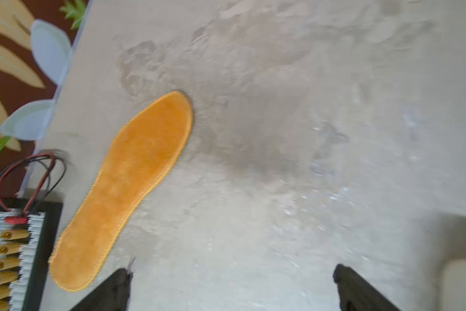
[INFO] approach-axis distance from the jaw tips to the fuzzy orange insole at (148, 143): 168 mm
[INFO] lateral correction for the fuzzy orange insole: left
